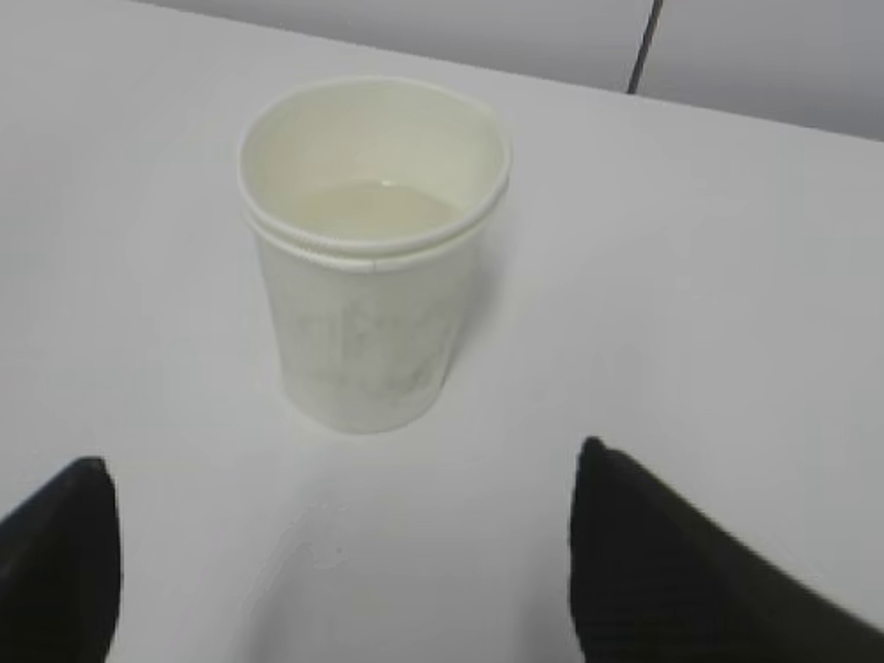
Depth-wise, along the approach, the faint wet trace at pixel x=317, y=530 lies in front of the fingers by 0.106 metres.
